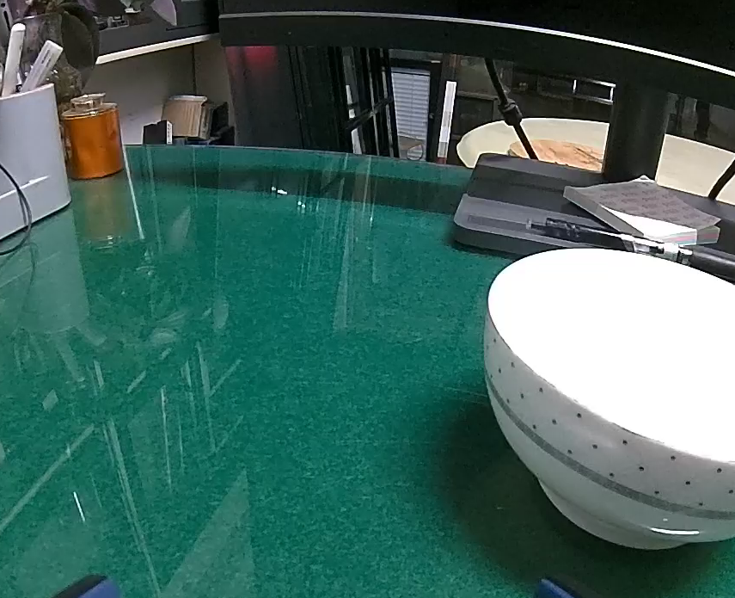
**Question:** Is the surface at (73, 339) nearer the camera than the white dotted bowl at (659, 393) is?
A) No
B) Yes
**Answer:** A)

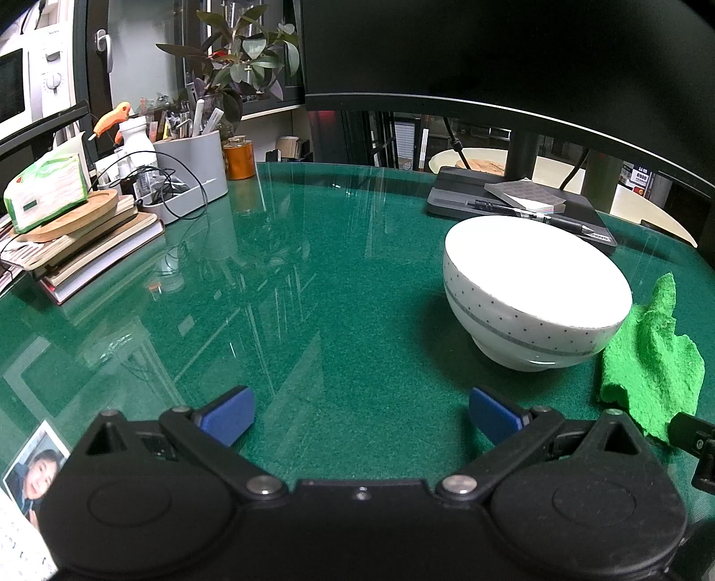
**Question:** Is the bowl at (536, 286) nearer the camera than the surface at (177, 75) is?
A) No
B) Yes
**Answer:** B)

